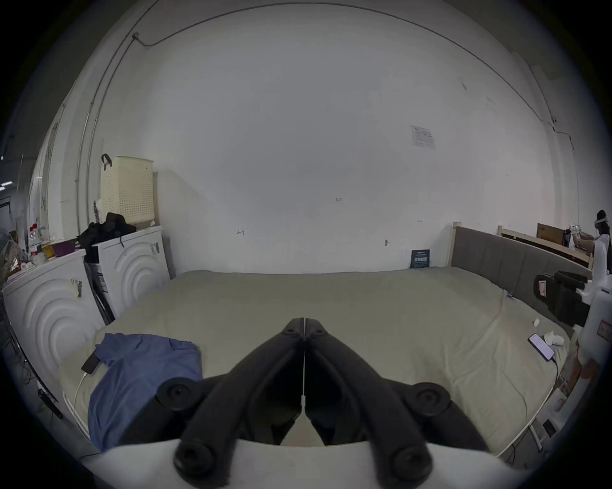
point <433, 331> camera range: 50.6 centimeters
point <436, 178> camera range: 108.2 centimeters
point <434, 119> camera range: 96.9 centimeters
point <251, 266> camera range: 120.2 centimeters
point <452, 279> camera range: 87.6 centimeters
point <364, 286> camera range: 93.8 centimeters
